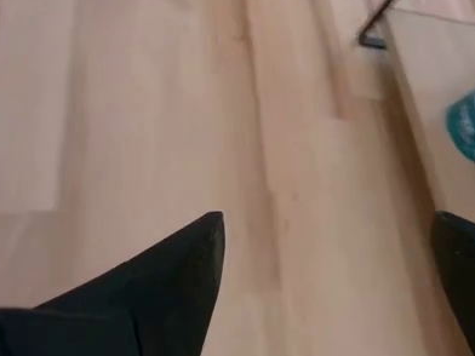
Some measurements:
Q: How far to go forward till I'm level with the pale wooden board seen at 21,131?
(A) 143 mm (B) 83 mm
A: (A)
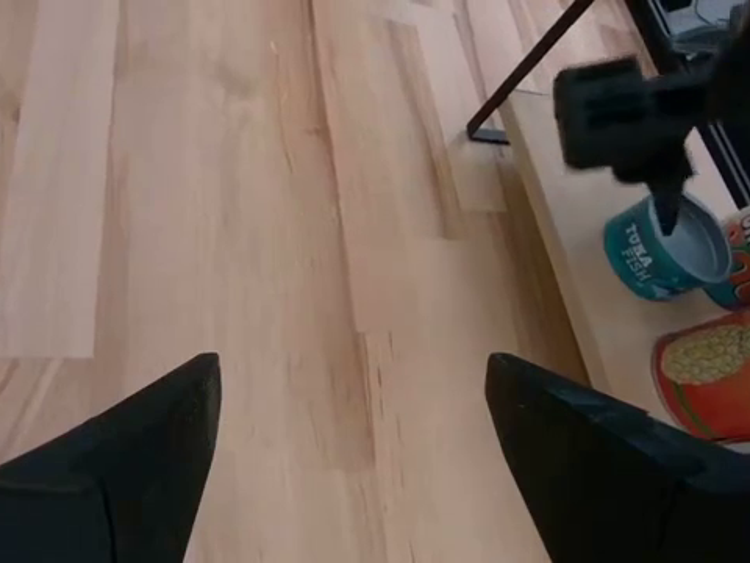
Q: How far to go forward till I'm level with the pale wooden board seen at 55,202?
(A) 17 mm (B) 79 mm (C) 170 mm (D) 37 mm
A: (C)
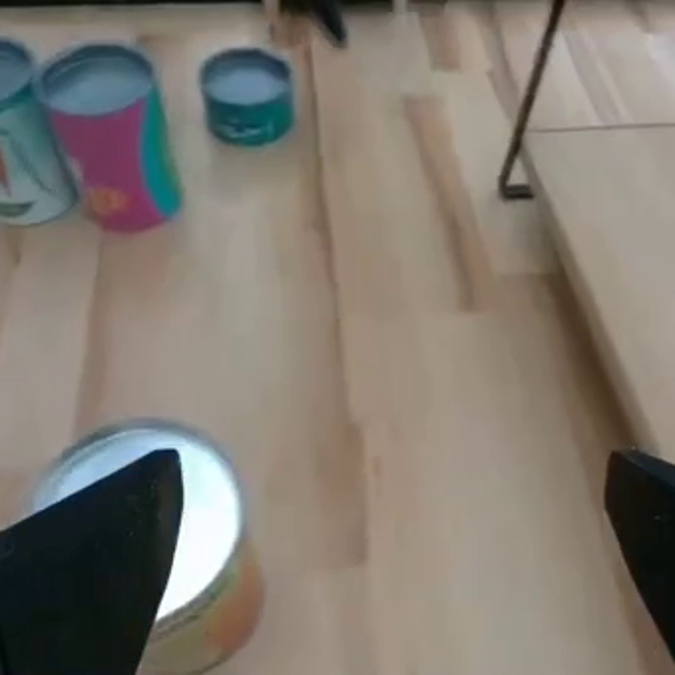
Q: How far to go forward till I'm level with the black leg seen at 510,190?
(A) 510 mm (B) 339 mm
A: (B)
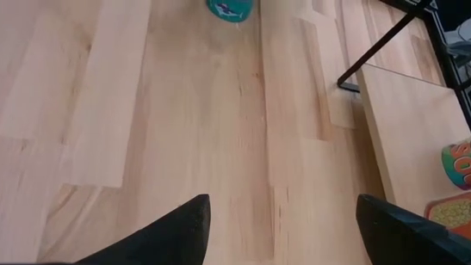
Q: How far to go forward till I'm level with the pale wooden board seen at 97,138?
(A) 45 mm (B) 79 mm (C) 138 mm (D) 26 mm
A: (C)
